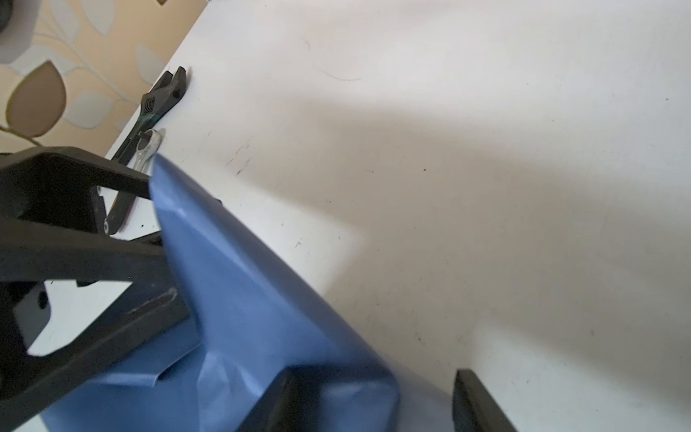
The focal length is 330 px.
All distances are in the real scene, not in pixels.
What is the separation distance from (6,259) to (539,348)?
0.227 metres

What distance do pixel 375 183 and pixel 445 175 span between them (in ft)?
0.197

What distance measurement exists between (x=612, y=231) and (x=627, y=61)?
121mm

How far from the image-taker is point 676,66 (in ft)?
0.626

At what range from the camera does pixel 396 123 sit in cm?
29.0

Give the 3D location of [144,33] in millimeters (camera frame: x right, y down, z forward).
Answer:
(-357, -306, 609)

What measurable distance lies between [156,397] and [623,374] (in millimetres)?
210

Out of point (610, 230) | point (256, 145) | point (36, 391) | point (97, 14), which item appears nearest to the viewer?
point (36, 391)

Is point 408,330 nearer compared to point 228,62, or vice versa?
point 408,330

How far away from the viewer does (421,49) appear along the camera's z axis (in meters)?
0.308

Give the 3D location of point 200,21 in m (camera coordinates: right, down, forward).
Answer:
(-0.252, -0.321, 0.589)

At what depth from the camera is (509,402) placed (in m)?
0.178

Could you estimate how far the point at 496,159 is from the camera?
23.1 centimetres

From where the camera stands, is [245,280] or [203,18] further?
[203,18]

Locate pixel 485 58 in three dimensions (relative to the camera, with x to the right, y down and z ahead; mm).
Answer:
(122, -128, 268)

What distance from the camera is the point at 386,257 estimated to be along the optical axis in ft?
0.811

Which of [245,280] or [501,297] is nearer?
[245,280]

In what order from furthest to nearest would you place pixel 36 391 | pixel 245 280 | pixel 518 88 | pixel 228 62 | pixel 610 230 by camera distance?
pixel 228 62, pixel 518 88, pixel 610 230, pixel 36 391, pixel 245 280

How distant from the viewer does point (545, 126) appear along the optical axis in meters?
0.221

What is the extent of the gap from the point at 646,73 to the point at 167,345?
30.8 cm

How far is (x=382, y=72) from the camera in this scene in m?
0.322

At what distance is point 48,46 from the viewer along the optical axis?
52.9 centimetres
